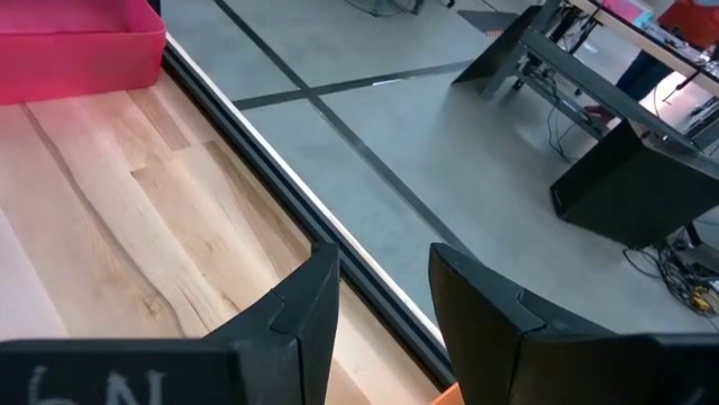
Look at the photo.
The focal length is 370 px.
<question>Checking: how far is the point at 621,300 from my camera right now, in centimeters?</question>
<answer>Its depth is about 179.7 centimeters.</answer>
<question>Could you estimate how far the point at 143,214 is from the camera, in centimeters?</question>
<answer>That's 30.2 centimeters.</answer>
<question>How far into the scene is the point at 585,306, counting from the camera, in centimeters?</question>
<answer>Maybe 168.0 centimeters.</answer>
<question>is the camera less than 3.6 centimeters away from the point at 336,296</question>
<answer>nope</answer>
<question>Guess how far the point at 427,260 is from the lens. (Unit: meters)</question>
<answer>1.511 meters or so.</answer>
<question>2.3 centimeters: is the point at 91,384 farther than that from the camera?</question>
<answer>yep</answer>
